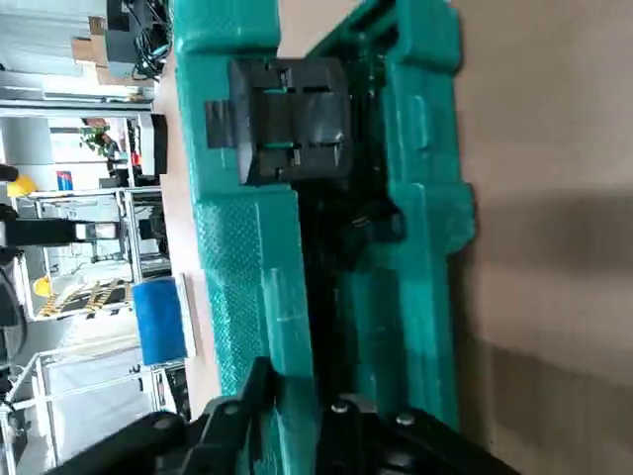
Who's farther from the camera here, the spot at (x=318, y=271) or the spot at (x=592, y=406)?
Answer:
The spot at (x=318, y=271)
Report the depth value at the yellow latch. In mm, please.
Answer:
I don't see the yellow latch anywhere in the frame.
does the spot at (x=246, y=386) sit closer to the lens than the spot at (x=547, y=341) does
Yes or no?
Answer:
Yes
